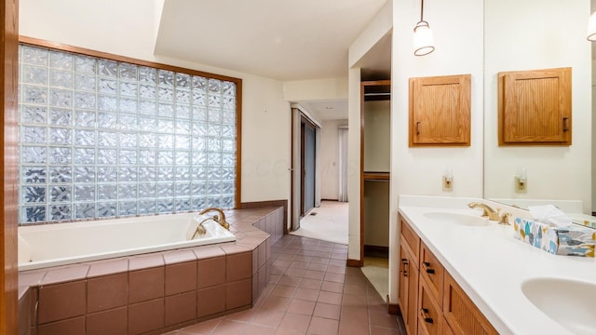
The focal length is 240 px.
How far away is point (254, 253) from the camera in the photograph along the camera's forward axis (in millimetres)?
1872

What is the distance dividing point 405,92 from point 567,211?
1076 millimetres

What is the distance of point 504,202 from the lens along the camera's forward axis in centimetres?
140

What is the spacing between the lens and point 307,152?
16.6 ft

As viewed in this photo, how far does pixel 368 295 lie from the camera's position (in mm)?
2035

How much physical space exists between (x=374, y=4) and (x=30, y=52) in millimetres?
2965

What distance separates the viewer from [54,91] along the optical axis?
2215 millimetres

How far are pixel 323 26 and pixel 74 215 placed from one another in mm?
2928

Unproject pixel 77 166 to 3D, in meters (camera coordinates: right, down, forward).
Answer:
(-2.11, -0.01, 2.33)

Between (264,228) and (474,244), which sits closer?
(474,244)

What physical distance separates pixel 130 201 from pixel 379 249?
114 inches

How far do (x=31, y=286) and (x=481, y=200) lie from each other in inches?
104

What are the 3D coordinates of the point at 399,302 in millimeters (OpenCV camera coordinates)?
(733, 984, 1761)

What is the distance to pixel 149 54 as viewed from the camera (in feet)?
8.72

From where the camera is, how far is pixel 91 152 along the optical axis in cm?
238

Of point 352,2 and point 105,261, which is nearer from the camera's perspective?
point 105,261

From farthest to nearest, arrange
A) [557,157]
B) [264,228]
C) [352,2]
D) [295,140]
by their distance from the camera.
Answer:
1. [295,140]
2. [264,228]
3. [352,2]
4. [557,157]

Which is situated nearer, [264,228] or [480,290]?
[480,290]

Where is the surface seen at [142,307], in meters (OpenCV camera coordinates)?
(-0.95, 0.86, 1.49)

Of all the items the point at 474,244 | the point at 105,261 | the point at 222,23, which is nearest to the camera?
the point at 474,244

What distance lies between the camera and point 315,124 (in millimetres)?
5355

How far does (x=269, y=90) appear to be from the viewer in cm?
353

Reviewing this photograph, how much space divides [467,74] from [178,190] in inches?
116
